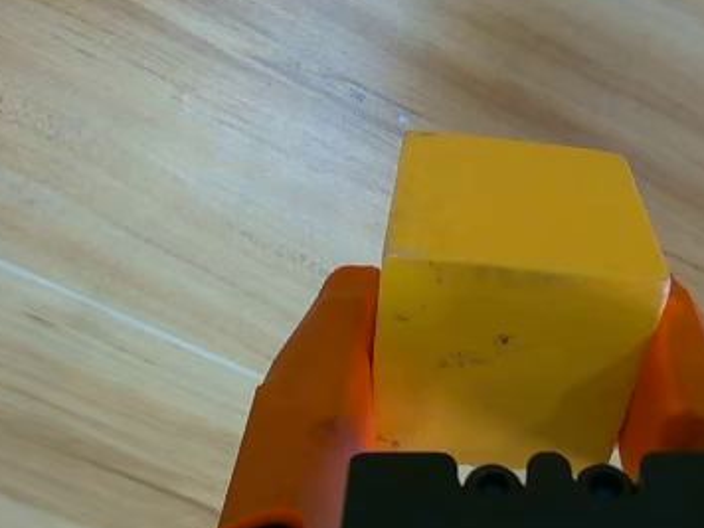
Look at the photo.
The distance between the lens and the yellow cube at pixel (511, 295) is 118 millimetres.
Measured from the camera, point (703, 483) is 76 millimetres away.
The depth gap between point (250, 220) and the farther point (88, 477) is 49 millimetres.
